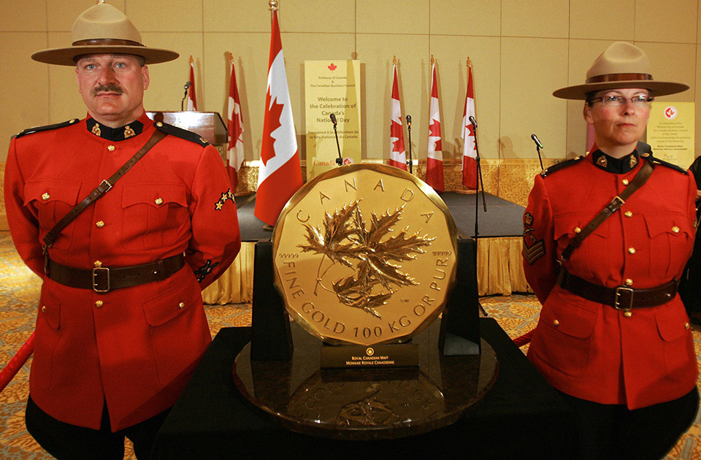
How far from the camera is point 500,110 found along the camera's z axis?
6.80 metres

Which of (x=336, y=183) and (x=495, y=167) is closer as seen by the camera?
(x=336, y=183)

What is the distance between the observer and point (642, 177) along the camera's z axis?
1.37 metres

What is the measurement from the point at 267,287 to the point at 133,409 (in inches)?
21.8

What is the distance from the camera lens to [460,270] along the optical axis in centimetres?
108

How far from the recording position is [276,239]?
102 cm

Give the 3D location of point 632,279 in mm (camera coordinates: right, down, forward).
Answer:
(754, 132, 1312)

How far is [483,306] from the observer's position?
12.9ft

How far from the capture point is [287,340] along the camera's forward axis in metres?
1.08

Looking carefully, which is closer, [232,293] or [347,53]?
[232,293]

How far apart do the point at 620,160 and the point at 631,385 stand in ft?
2.02

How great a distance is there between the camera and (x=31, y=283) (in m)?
4.59

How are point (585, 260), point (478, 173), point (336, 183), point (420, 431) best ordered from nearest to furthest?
point (420, 431), point (336, 183), point (585, 260), point (478, 173)

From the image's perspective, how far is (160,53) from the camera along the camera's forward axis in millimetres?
1371

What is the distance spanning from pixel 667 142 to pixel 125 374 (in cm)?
663

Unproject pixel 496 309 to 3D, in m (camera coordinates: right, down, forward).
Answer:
(1.14, 0.63, 3.85)

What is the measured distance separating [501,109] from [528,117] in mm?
415

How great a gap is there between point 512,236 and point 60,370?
3.54 m

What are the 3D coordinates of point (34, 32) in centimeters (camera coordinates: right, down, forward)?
(-401, -251, 623)

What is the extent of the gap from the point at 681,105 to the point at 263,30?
526cm

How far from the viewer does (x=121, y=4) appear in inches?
243

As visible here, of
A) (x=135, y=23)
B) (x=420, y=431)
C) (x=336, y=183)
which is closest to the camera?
(x=420, y=431)

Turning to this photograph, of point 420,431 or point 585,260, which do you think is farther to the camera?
point 585,260
